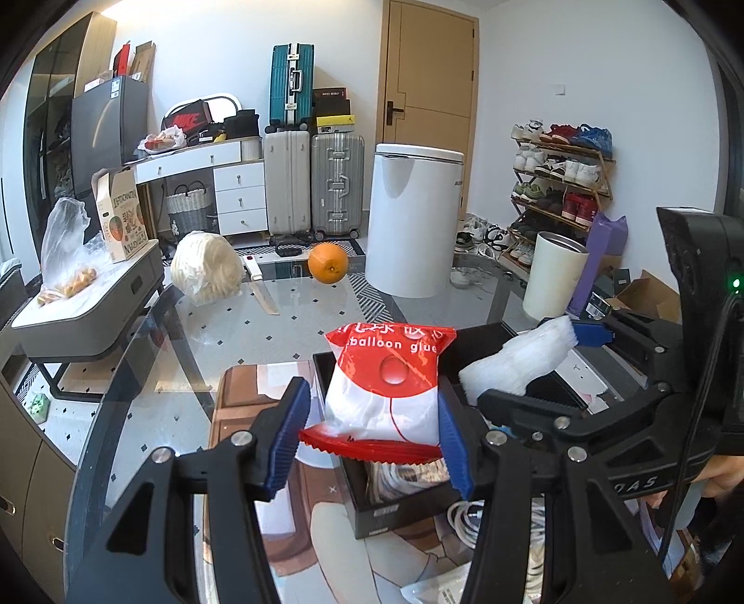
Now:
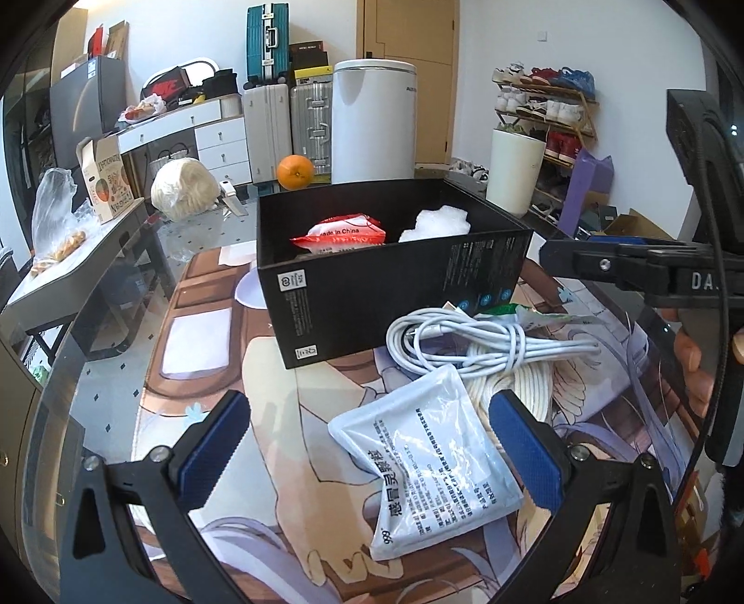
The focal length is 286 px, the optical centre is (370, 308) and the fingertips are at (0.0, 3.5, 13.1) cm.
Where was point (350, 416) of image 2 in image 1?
[422, 586]
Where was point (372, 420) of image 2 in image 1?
[441, 590]
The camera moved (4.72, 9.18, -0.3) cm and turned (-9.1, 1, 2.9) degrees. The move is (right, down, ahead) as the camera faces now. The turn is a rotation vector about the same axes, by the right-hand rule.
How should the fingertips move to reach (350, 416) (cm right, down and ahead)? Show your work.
Same point in image 1: (422, 586)
Lens distortion: too large to triangulate
Estimated depth ≈ 13.3 cm
Right of the camera ≈ -1.0 cm
Down from the camera ≈ 5.3 cm
From the fingertips = (right, down, depth) − fingertips = (-1.0, 5.3, 13.3) − (0.0, 3.5, 13.1) = (-1.0, 1.8, 0.2) cm
If I closed now, would that point be between the fingertips? maybe
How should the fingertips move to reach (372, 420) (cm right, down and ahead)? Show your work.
Same point in image 1: (441, 590)
Lens distortion: too large to triangulate
Estimated depth ≈ 13.0 cm
Right of the camera ≈ 0.1 cm
Down from the camera ≈ 5.3 cm
From the fingertips = (right, down, depth) − fingertips = (0.1, 5.3, 13.0) − (0.0, 3.5, 13.1) = (0.1, 1.8, -0.1) cm
If I closed now, would that point be between the fingertips? maybe
